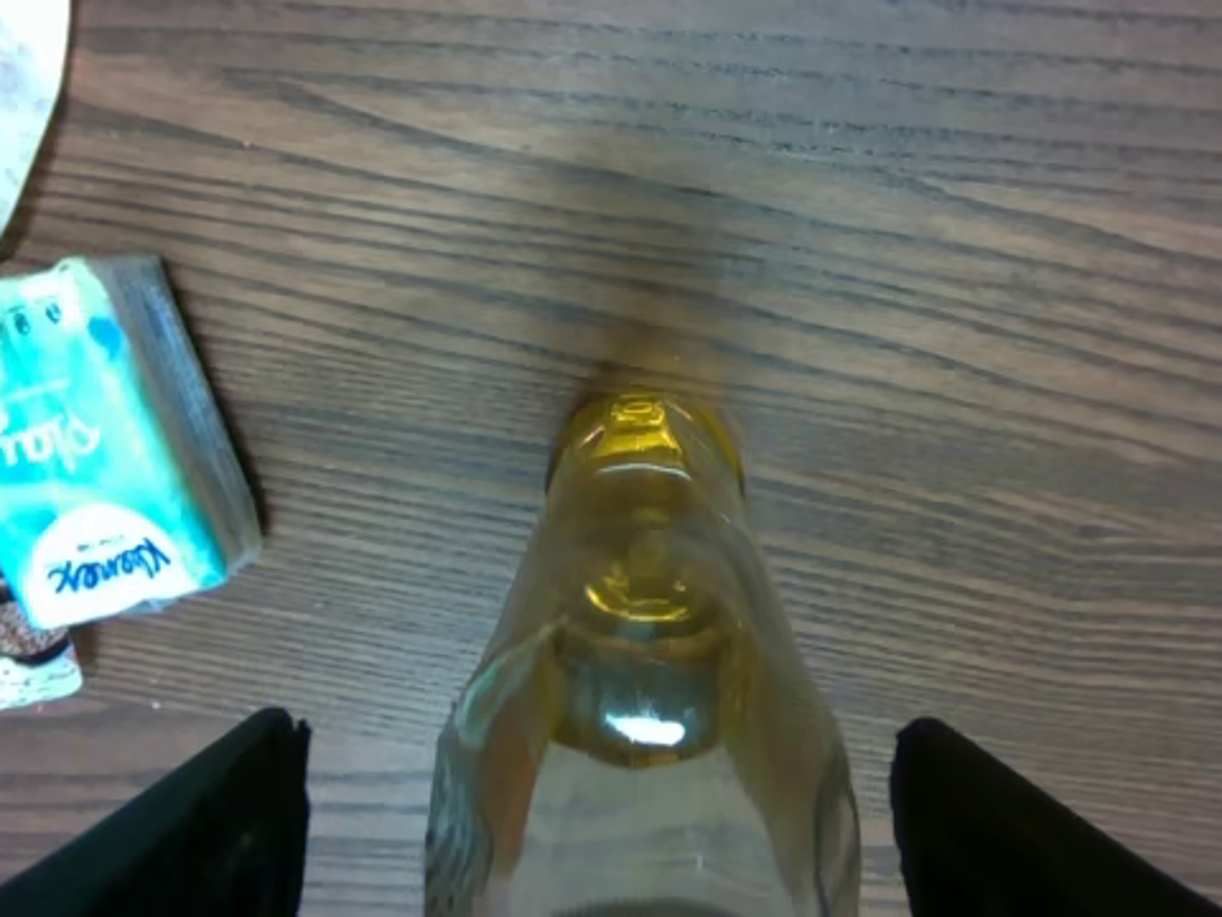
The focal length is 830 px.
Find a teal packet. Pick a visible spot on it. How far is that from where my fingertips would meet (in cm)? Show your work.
Where the fingertips would meet: at (619, 758), depth ≈ 9.5 cm
Teal packet: at (49, 365), depth ≈ 17.0 cm
Ahead = object depth − fingertip depth = 17.0 − 9.5 = 7.5 cm
Right of the fingertips ≈ -11.9 cm
Down from the fingertips ≈ -5.3 cm
Straight-line distance = √(ahead² + right² + down²) = √(7.5² + (-11.9)² + (-5.3)²) = 15.0 cm
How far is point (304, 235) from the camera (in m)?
0.188
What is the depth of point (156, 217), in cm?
18.8
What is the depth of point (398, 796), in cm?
22.5
